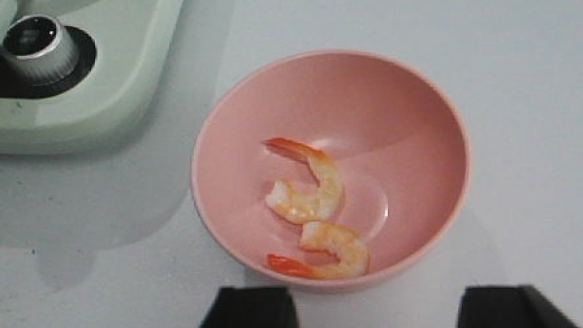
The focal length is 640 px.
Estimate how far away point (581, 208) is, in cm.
35.8
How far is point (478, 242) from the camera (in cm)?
34.9
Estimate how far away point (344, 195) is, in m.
0.35
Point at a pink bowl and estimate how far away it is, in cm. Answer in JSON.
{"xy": [359, 106], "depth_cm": 35.9}
